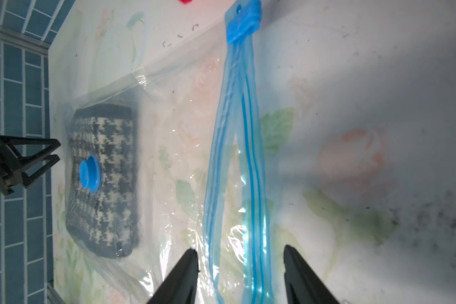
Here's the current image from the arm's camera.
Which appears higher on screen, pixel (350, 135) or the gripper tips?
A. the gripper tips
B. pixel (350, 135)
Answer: B
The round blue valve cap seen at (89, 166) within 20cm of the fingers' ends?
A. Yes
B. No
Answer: B
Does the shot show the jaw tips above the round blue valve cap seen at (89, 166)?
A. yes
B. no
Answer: B
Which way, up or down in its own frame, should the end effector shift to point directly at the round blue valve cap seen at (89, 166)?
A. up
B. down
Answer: B
